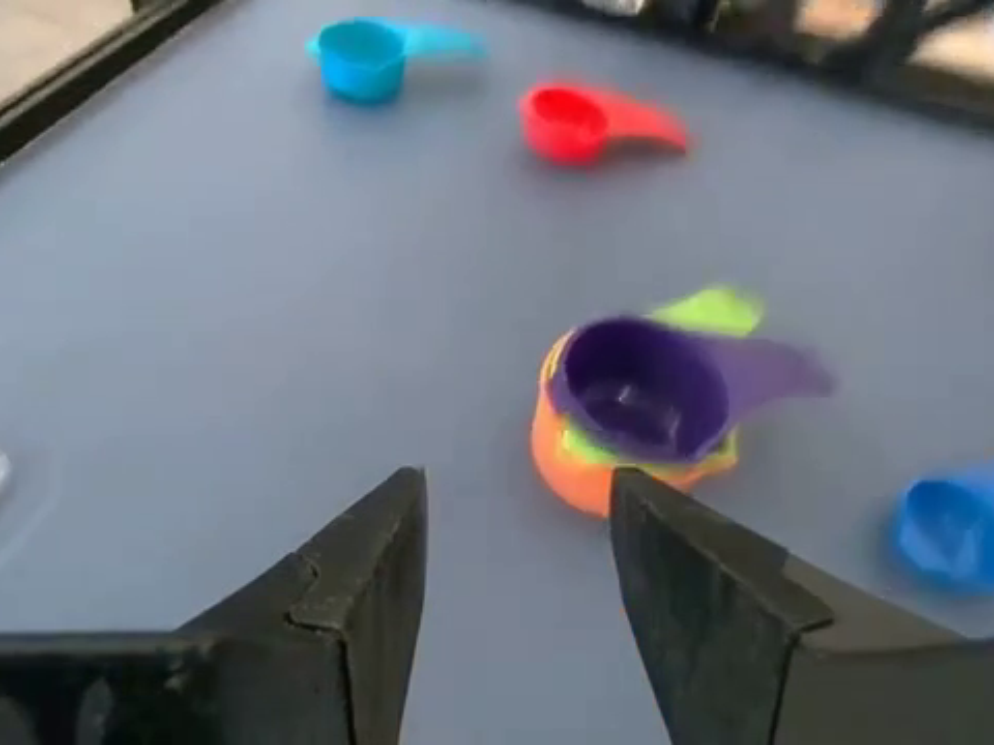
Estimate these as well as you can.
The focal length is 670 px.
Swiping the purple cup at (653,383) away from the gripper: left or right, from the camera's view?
right
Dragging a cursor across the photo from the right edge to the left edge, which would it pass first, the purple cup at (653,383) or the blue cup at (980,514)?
the blue cup
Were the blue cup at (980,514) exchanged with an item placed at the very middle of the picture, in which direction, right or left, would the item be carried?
right
